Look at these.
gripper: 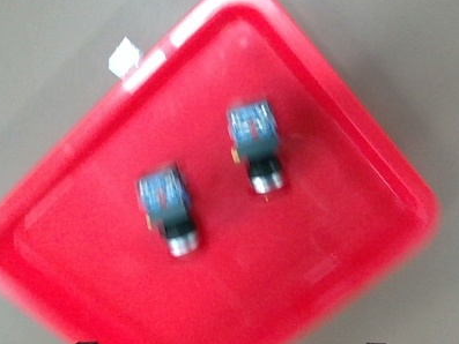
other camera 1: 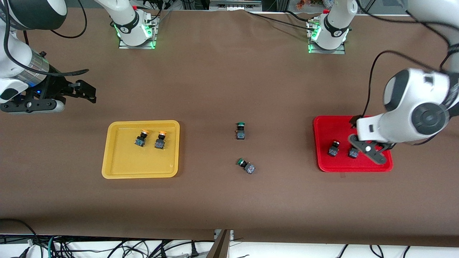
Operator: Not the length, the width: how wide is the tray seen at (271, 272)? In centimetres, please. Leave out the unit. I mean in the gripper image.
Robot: 32.7
